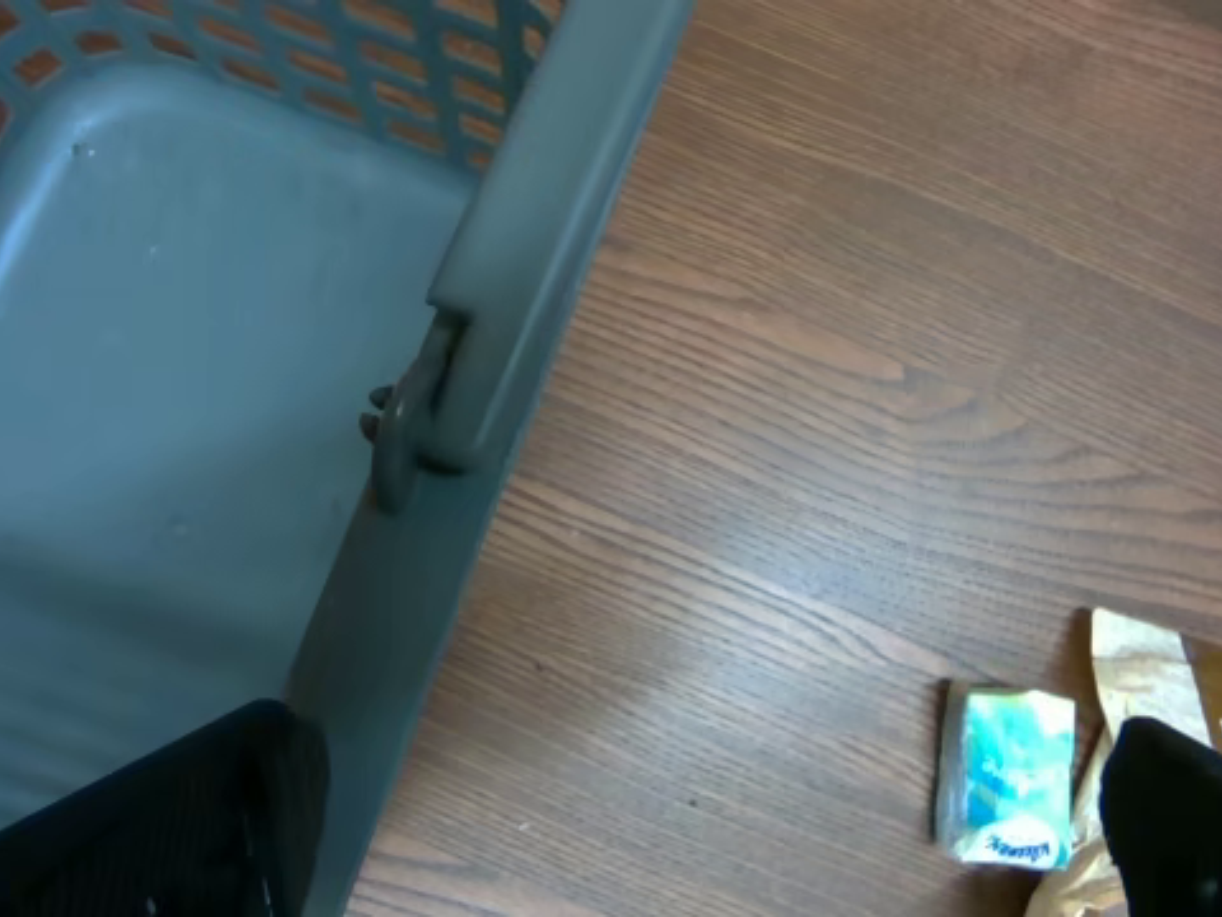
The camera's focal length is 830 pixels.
What does the teal packet seen at <1011, 727> measure across? No need to be exact.
Answer: 5 cm.
Guess how far the teal packet seen at <1011, 727> is from the lens. No need to be exact.
Answer: 35 cm.
How far does the camera sit from the grey basket seen at <202, 177>? No need to be exact.
Answer: 35 cm.
